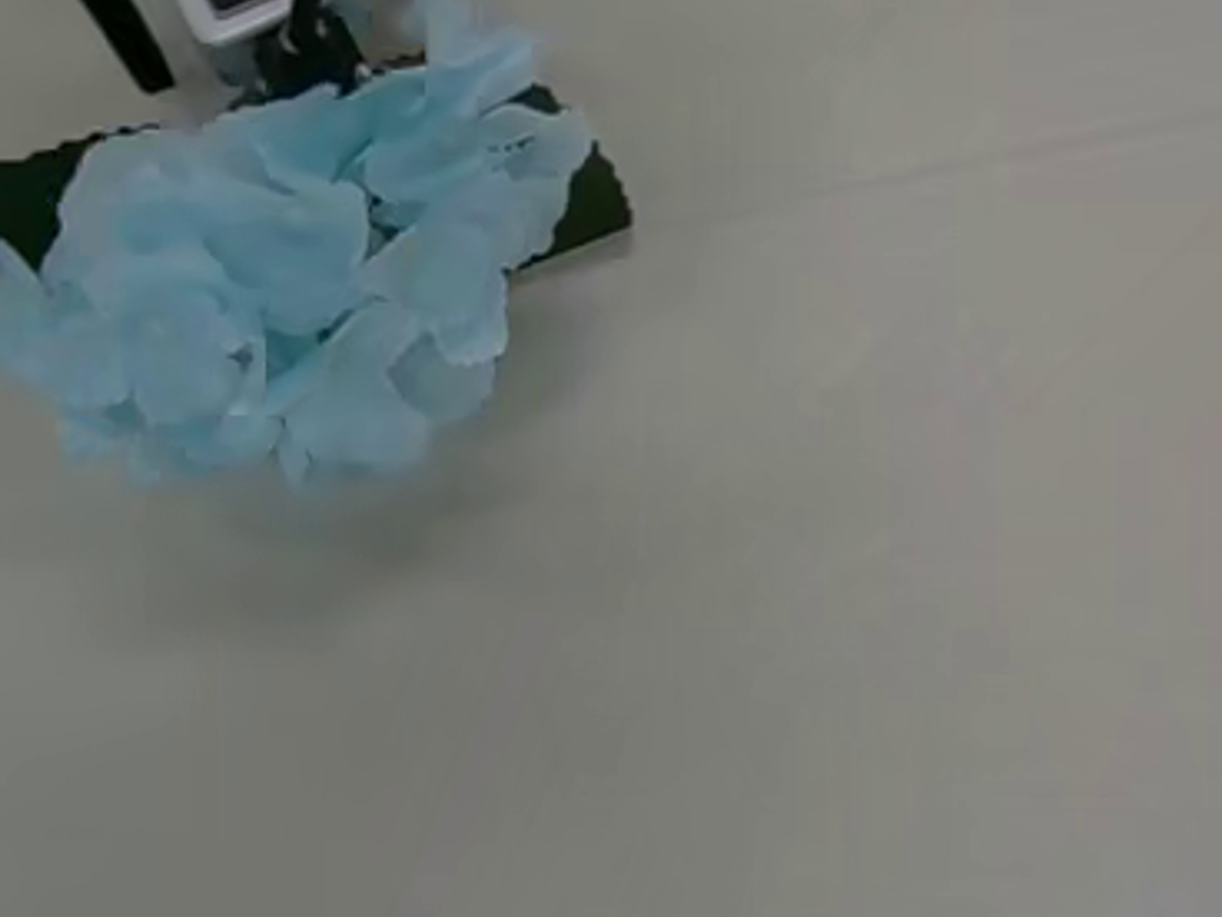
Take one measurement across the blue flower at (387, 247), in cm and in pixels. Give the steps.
Physical size ≈ 13.5 cm
Opposite edges: (37, 394), (579, 168)
Size in pixels = √((579 − 37)² + (394 − 168)²) = 587 px
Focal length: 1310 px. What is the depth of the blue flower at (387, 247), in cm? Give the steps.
Depth = focal length × physical size / size in pixels = 1310 × 13.5 / 587 = 30.1 cm
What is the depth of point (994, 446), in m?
0.357
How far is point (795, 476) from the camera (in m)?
0.358
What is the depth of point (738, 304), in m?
0.375
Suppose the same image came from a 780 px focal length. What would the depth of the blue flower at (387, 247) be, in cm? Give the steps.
Depth = focal length × physical size / size in pixels = 780 × 13.5 / 587 = 17.9 cm
